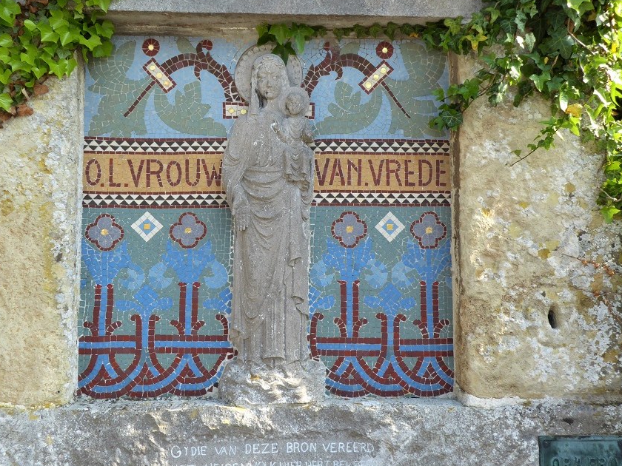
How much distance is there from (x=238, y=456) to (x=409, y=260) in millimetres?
1508

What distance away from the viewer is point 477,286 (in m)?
4.47

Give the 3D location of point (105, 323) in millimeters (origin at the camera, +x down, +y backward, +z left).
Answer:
(528, -4548, 1197)

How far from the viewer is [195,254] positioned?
4.64 m

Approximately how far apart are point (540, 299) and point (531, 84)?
123 cm

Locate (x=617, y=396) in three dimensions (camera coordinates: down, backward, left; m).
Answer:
(0.92, -4.45, -1.72)

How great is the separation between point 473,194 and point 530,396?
118cm

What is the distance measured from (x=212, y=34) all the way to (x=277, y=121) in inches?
28.6

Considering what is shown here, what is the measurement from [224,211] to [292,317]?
758 millimetres

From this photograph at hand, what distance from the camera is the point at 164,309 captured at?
4.59 metres

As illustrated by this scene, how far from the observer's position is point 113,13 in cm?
449

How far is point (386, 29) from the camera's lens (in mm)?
4745

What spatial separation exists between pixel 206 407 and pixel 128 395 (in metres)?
0.53

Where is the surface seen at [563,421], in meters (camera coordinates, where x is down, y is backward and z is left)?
(1.04, -4.38, -1.39)

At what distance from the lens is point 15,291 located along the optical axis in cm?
427

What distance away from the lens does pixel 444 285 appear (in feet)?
15.5

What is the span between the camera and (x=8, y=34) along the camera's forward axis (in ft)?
14.2

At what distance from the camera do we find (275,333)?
4436 millimetres
